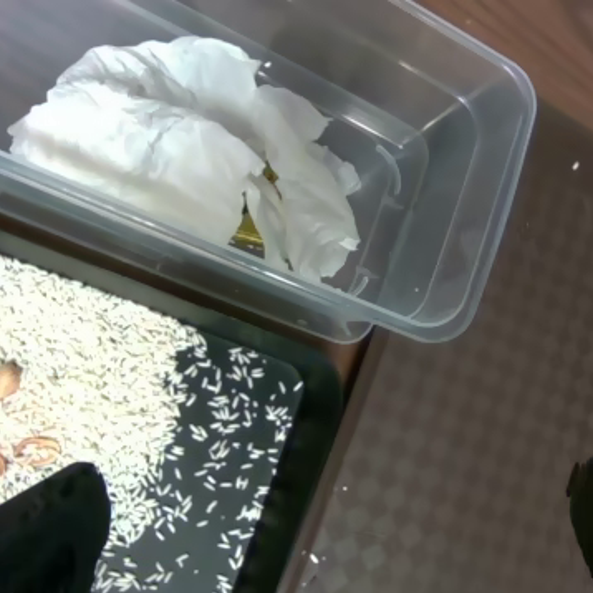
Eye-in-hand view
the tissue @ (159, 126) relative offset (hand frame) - Left by 72 mm / up by 39 mm / forward by 158 mm
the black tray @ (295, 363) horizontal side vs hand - Left
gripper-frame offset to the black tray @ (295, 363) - Left by 22 mm / down by 91 mm / forward by 182 mm
